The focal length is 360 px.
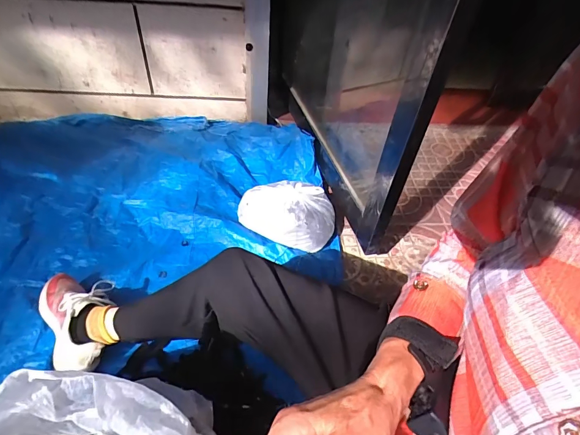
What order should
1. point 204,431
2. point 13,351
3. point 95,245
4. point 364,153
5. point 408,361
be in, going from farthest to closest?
point 364,153 → point 95,245 → point 13,351 → point 204,431 → point 408,361

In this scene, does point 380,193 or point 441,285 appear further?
point 380,193

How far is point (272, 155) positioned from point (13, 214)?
786 mm

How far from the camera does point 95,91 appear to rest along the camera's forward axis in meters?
1.212

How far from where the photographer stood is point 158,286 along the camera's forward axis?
0.874 m

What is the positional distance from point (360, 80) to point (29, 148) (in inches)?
51.17

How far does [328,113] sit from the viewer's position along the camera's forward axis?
151.2cm

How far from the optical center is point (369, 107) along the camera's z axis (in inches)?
63.30

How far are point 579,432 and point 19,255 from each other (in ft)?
3.649

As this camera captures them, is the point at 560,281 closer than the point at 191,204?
Yes

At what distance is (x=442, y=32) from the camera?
22.06 inches

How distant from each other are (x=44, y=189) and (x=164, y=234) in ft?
1.271

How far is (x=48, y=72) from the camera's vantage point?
3.766 ft

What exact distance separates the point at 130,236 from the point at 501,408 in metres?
0.972

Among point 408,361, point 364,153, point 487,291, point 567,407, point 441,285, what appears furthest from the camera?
point 364,153

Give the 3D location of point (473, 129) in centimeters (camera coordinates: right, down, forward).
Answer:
(84.7, -40.9, 164.1)

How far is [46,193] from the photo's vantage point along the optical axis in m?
1.029

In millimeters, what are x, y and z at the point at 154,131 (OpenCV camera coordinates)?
(-493, -313, 1285)

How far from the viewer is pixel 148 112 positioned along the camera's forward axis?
130.3 cm

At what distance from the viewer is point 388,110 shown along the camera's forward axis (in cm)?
163.1

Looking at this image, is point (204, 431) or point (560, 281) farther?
point (204, 431)

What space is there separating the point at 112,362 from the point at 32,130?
2.796 ft

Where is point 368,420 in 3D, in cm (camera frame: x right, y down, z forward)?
(5.0, 13.0, 22.9)
